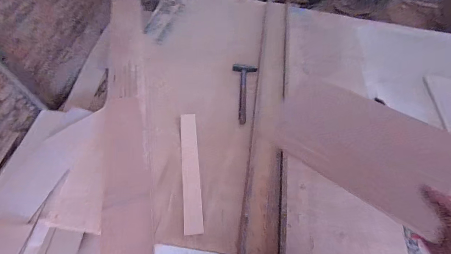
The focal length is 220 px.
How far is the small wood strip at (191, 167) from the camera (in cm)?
69.1
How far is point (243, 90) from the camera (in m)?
0.85
